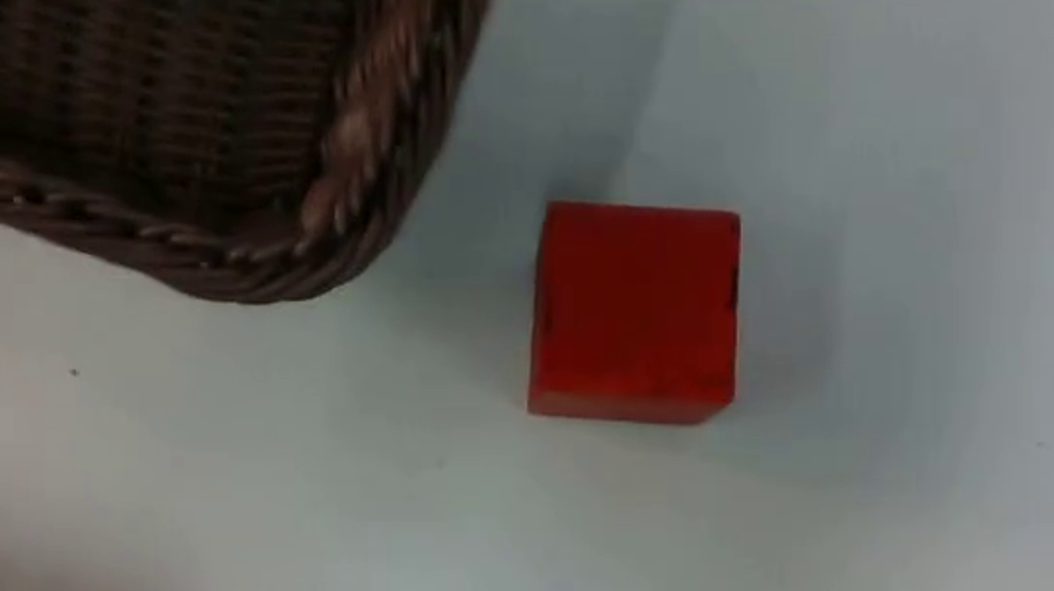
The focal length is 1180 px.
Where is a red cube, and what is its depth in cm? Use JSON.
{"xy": [638, 284], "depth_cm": 29.6}
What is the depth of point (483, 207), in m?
0.348
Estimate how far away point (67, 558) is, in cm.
33.2
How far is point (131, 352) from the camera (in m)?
0.339
